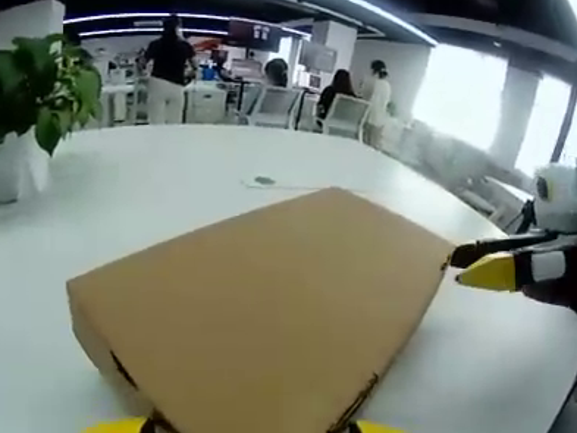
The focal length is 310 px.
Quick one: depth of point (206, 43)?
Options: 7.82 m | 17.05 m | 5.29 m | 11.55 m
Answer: 5.29 m
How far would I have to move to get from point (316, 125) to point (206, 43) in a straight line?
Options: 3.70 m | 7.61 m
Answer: 3.70 m
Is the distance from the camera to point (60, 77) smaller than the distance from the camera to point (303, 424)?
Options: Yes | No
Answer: No
